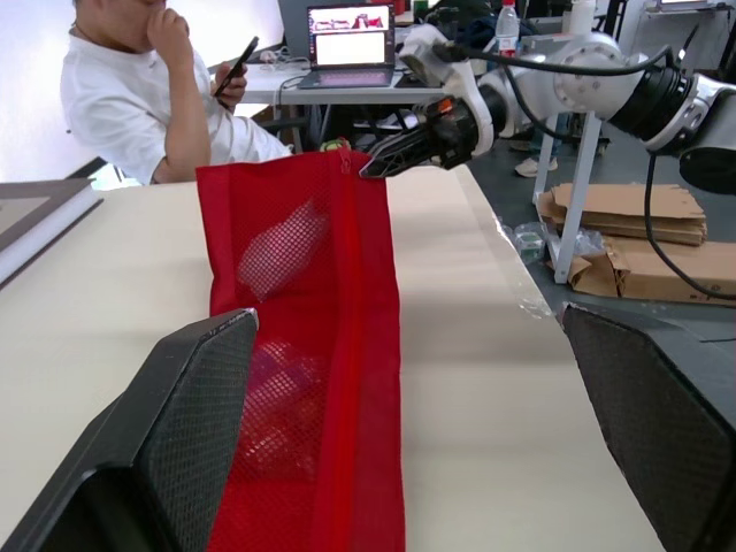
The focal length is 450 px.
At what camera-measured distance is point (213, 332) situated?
0.079m

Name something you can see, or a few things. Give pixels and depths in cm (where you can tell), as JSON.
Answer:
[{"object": "phone", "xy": [240, 62]}, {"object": "laptop", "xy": [352, 46], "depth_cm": 144.3}, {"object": "person", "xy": [137, 92], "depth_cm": 91.2}]

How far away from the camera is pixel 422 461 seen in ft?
0.954

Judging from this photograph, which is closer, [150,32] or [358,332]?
[358,332]

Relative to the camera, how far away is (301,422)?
0.309m

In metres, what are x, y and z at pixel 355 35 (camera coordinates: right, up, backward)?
(-0.045, 0.779, -1.423)

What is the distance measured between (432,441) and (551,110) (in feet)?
0.969

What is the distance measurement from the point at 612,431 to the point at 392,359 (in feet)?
0.897

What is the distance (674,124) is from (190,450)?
1.400ft

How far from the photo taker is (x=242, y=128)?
3.514 ft

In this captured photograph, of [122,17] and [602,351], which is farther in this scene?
[122,17]

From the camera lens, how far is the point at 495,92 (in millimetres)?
387

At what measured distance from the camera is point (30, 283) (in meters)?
0.495

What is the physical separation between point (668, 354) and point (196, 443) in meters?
0.073

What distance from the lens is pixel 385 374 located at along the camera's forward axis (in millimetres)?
340

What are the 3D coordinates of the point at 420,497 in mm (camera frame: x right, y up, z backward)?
(30, -132, -271)

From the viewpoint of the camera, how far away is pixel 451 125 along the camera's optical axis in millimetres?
383

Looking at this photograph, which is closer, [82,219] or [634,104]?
[634,104]
